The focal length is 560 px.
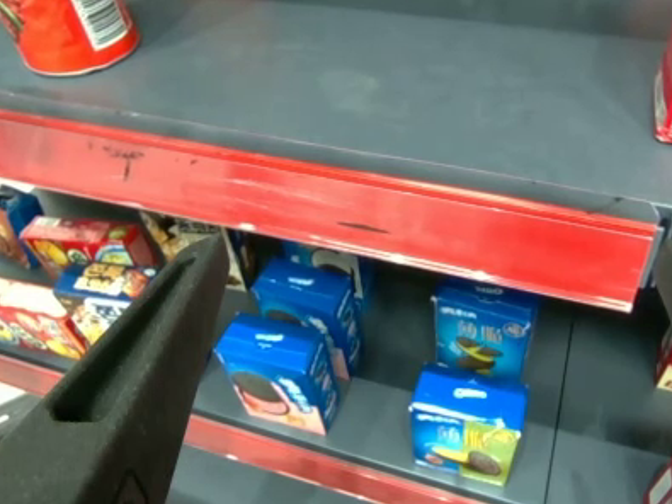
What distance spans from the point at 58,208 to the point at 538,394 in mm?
665

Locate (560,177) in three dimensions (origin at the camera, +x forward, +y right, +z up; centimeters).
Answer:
(23.8, 10.0, 3.3)

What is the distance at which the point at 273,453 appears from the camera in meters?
0.613

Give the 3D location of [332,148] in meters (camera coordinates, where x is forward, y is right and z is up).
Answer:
(0.276, -0.001, 0.050)

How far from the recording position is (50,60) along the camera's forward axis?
350mm

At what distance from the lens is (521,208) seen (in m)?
0.237

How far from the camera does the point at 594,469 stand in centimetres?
53.5

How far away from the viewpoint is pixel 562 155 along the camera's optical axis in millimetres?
248

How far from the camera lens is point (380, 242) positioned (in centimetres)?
27.7

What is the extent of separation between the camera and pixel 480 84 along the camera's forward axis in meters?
0.296

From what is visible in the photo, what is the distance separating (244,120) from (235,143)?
15mm

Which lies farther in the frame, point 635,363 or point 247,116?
point 635,363

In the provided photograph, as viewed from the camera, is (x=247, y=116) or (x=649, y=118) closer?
(x=649, y=118)

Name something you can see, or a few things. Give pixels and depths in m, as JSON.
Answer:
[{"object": "red shelf lip", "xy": [375, 213], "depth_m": 0.270}]

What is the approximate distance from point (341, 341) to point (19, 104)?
35.2 cm

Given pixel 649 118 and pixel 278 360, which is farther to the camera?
pixel 278 360

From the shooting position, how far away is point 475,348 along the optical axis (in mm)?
561

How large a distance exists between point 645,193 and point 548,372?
1.439 ft
